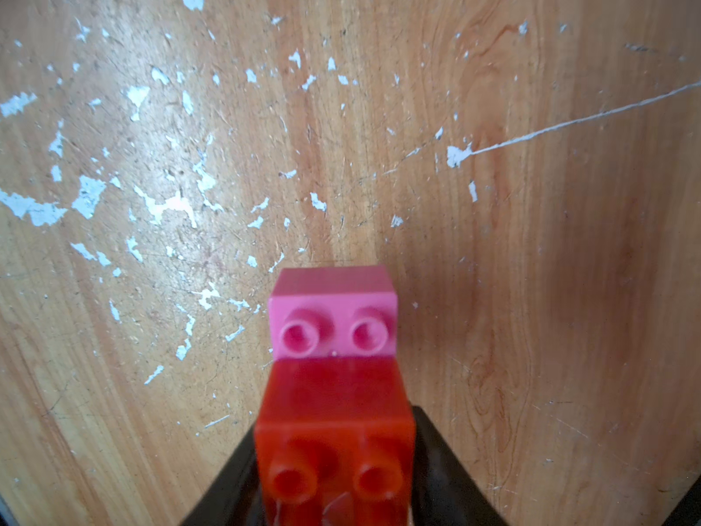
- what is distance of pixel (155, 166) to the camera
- Roughly 15.0 cm
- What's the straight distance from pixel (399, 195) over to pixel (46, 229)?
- Roughly 19.6 cm
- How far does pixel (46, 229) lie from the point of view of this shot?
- Roughly 15.8 cm
